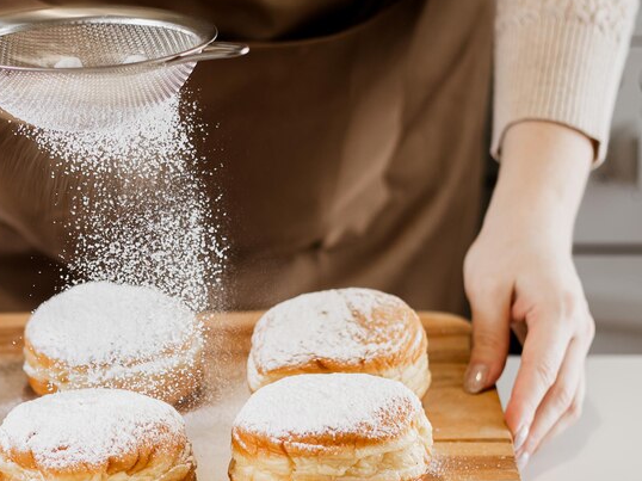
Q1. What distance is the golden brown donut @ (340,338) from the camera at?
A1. around 30.6 inches

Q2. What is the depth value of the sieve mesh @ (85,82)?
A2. around 27.2 inches

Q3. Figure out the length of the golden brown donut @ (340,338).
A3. around 3.6 inches

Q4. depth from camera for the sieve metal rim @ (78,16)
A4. around 27.7 inches

